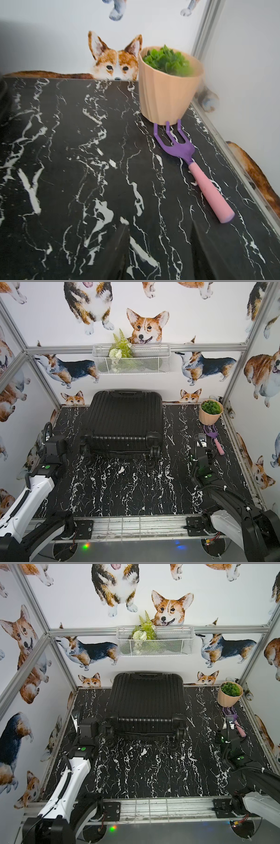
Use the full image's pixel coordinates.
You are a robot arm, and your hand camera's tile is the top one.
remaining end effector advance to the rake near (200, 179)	15.7 cm
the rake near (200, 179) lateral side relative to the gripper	Right
